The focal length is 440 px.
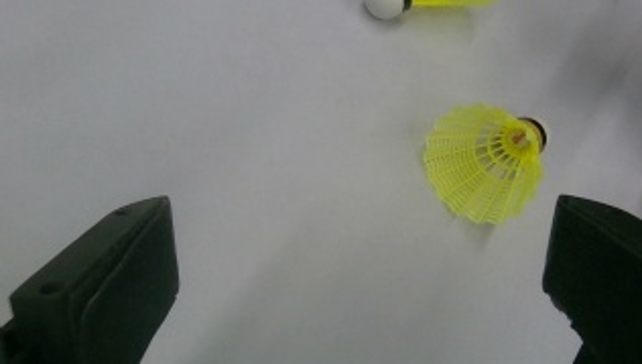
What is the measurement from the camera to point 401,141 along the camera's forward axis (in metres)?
0.26

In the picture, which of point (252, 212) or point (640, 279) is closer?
point (640, 279)

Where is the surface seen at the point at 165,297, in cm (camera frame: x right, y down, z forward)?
(-3.0, 2.3, 8.5)

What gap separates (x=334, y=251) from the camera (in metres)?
0.23

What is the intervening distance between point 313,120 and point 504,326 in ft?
0.51

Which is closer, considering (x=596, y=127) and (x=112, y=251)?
(x=112, y=251)

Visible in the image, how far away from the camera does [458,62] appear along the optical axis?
0.973 ft

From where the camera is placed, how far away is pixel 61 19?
0.728ft

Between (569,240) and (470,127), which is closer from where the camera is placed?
(569,240)

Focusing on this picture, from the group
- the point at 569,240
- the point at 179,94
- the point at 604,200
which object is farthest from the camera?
the point at 604,200

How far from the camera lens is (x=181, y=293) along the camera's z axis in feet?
0.65

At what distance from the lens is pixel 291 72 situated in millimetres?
254

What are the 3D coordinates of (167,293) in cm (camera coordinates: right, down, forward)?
(-3.0, 2.2, 8.5)

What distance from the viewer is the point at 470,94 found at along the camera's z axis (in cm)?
29.1

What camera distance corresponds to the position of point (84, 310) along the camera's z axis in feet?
0.20

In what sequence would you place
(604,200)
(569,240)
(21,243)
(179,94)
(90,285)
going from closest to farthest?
(90,285), (569,240), (21,243), (179,94), (604,200)

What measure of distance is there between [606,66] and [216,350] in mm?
345

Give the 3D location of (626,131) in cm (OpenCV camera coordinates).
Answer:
(22.4, -3.7, 32.4)

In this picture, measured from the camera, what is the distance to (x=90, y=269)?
65mm

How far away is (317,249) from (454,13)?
0.647 feet

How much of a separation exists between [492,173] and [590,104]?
0.12m

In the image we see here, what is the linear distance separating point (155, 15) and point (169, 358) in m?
0.18

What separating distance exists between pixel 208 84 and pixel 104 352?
0.620 feet
